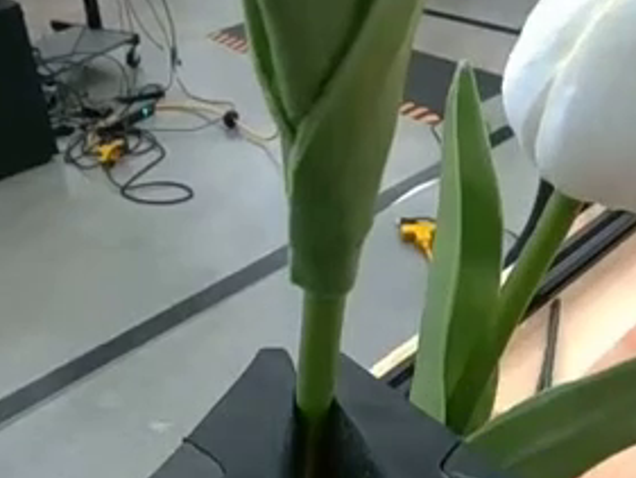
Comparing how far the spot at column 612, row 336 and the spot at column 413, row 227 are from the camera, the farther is the spot at column 413, row 227.
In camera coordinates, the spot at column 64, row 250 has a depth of 2.12m.
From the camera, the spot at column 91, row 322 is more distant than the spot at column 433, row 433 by 1.77m.
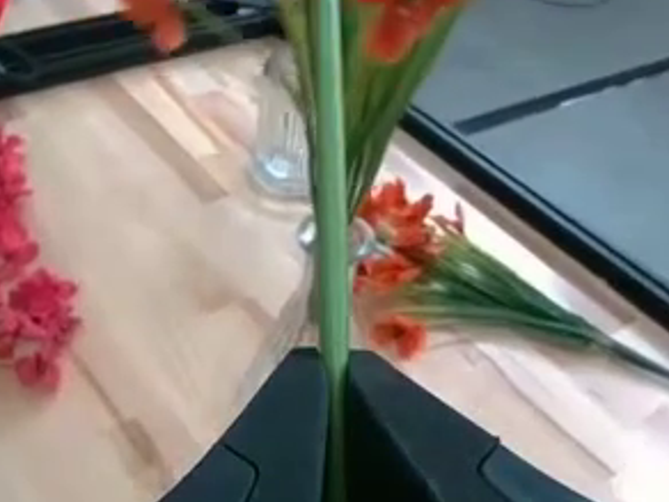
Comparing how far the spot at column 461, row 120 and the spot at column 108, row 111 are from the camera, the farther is the spot at column 461, row 120.
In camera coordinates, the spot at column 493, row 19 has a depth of 2.90m.
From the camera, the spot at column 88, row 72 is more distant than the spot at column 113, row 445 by 0.26m.
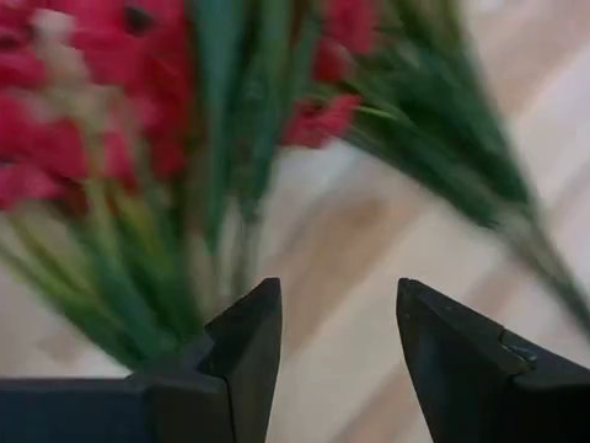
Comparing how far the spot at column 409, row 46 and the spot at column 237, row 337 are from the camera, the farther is the spot at column 409, row 46.
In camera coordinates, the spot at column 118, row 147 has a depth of 0.14m.
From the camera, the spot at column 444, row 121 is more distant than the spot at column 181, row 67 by 0.03m.
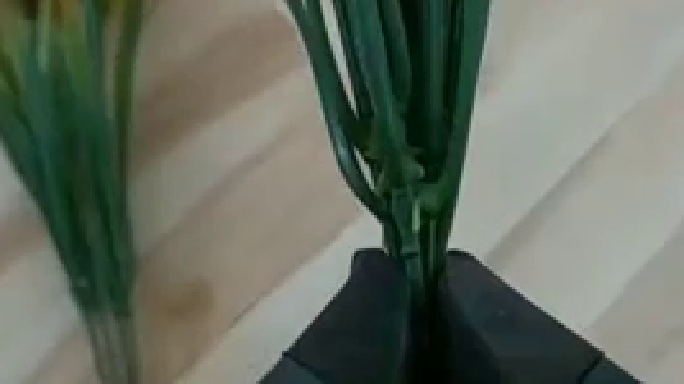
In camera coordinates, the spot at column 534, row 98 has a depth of 0.33m.
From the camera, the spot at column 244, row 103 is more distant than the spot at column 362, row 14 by 0.20m.
